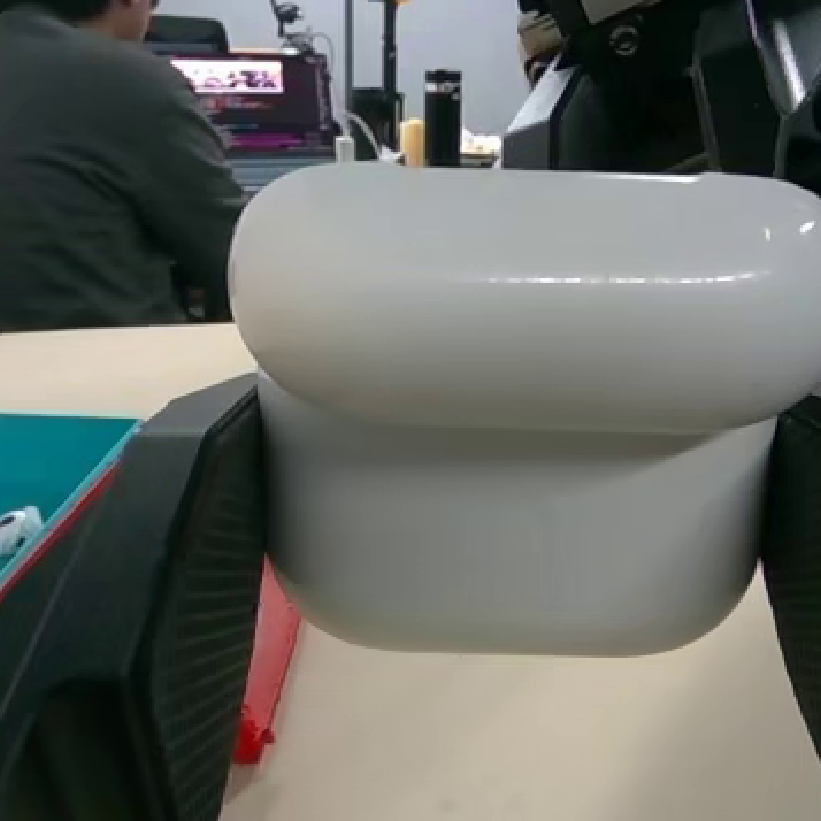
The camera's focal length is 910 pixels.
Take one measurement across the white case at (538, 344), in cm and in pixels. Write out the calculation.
True span ≈ 4.7 cm
Opposite edges: (528, 653), (545, 173)
Apparent span = √((545 - 528)² + (653 - 173)²) = 480 px
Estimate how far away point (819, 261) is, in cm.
7.6
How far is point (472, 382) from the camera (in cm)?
7.6
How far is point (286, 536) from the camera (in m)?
0.090
